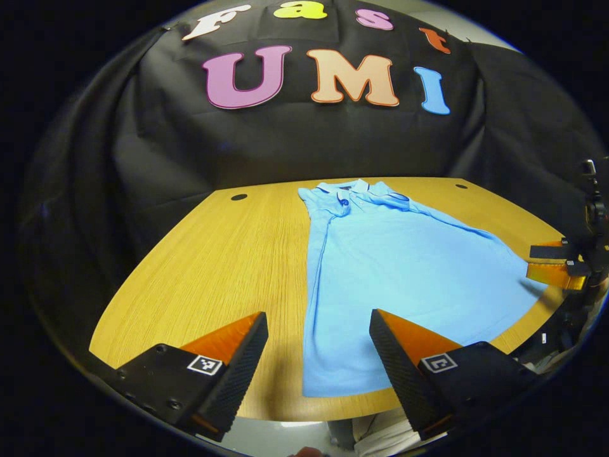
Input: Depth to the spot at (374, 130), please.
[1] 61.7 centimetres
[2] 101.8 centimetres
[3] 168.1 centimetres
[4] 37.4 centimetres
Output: 1
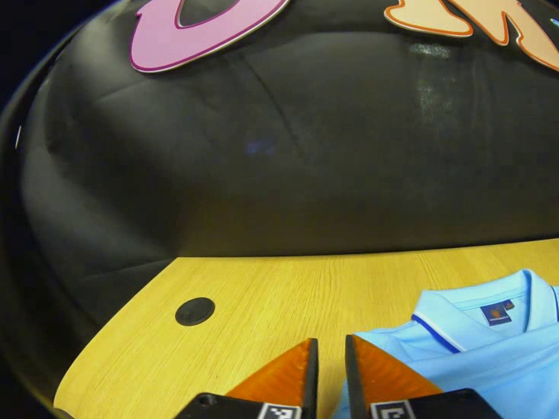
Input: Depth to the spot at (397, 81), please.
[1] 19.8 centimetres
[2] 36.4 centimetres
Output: 1
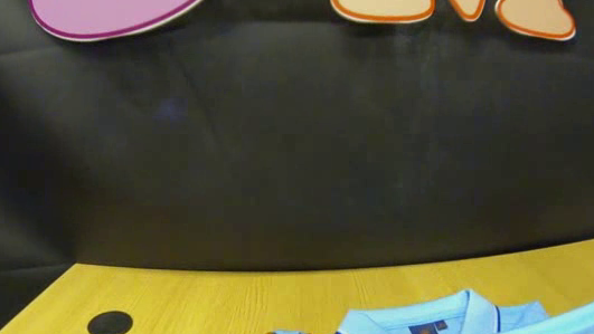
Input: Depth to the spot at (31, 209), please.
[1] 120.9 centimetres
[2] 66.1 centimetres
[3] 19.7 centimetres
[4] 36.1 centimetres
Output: 4
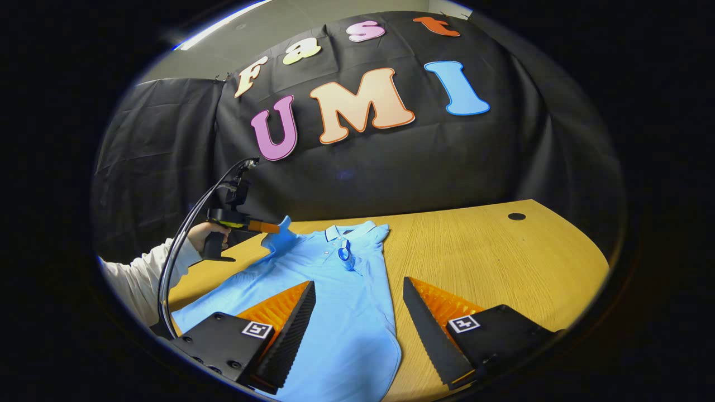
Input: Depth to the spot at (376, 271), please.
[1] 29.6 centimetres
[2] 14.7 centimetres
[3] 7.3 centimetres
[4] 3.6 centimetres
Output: 1
